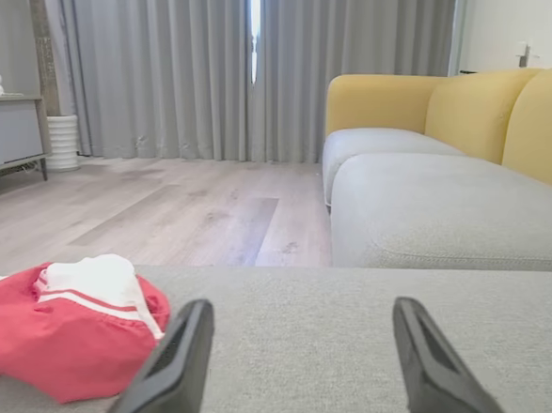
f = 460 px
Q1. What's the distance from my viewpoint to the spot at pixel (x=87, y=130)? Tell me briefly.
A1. Relative to the camera, the spot at pixel (x=87, y=130) sits at a depth of 3.93 metres.

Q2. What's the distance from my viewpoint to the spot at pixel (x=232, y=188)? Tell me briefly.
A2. Relative to the camera, the spot at pixel (x=232, y=188) sits at a depth of 2.83 metres.

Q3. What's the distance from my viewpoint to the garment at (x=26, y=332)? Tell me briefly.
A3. Relative to the camera, the garment at (x=26, y=332) sits at a depth of 0.28 metres.

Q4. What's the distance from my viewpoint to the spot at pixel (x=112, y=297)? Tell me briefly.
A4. Relative to the camera, the spot at pixel (x=112, y=297) sits at a depth of 0.32 metres.

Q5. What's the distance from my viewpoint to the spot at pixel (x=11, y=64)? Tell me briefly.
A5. Relative to the camera, the spot at pixel (x=11, y=64) sits at a depth of 3.14 metres.

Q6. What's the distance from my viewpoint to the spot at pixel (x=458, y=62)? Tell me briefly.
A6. Relative to the camera, the spot at pixel (x=458, y=62) sits at a depth of 3.36 metres.

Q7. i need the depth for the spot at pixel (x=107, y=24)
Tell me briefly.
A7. The distance from the camera to the spot at pixel (x=107, y=24) is 3.77 metres.

